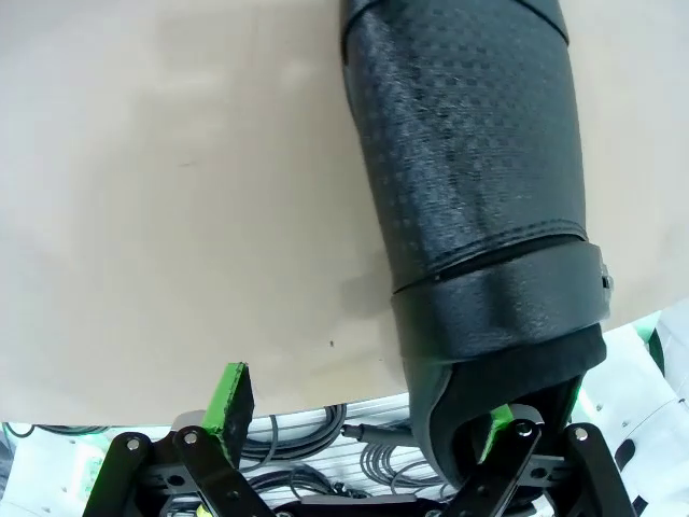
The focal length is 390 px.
From the camera's viewpoint, the closer of the spot at (236,178) and the spot at (389,365) is the spot at (236,178).
The estimated depth of the spot at (211,35) from the camera is 5 in.
Depth-wise, of the spot at (385,23) and the spot at (652,150), the nearer is the spot at (385,23).
A string stretched from the spot at (661,196) to the spot at (236,178) would measure 9 in.
The z-distance from the camera to the spot at (661,196) is 7 in.
From the viewpoint of this photo, the spot at (586,442) is 3 in away.
The estimated distance from the spot at (211,35) to the spot at (652,150) is 9 in.
